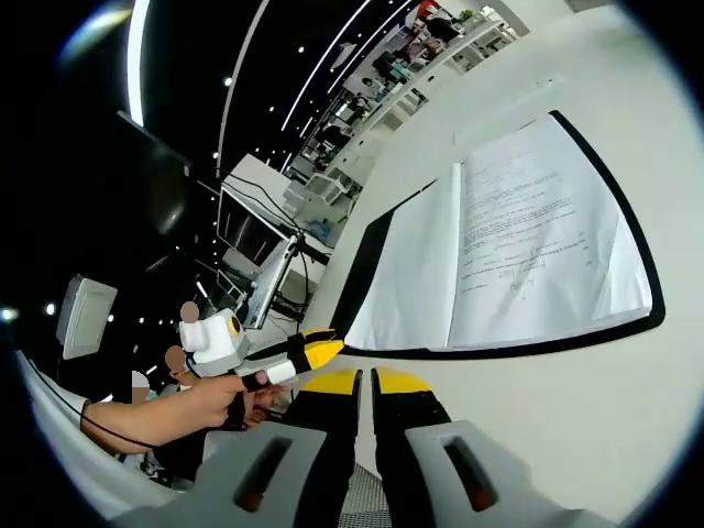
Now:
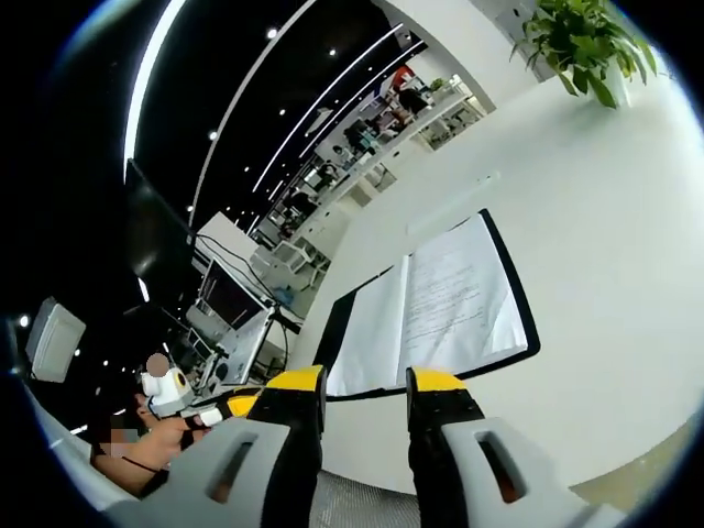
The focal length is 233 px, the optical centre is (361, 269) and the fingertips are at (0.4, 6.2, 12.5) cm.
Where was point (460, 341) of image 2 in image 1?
[555, 284]
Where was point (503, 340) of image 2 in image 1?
[625, 293]
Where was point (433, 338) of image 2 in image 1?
[510, 275]
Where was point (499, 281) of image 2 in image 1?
[603, 196]
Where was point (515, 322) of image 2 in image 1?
[637, 264]
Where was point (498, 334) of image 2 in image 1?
[617, 281]
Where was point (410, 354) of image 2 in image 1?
[474, 299]
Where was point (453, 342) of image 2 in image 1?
[544, 285]
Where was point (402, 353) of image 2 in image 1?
[458, 297]
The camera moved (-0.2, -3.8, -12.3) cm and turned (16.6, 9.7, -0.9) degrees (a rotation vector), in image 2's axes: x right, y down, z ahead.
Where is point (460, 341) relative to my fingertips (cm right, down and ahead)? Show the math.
Same point in image 1: (555, 284)
Lens distortion: too large to triangulate
Depth by eye ≈ 26.6 cm
Right of the camera ≈ 12.5 cm
Down from the camera ≈ 9.2 cm
Offset = (right, down, depth) - fingertips = (12.5, 9.2, 26.6) - (0.4, 6.2, 12.5) = (12.1, 3.0, 14.1) cm
Between the fingers? no
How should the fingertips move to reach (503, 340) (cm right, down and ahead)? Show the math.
Same point in image 1: (625, 293)
Lens distortion: too large to triangulate
Depth by eye ≈ 21.4 cm
Right of the camera ≈ 15.6 cm
Down from the camera ≈ 7.9 cm
Offset = (right, down, depth) - fingertips = (15.6, 7.9, 21.4) - (0.4, 6.2, 12.5) = (15.2, 1.7, 8.9) cm
Between the fingers? no
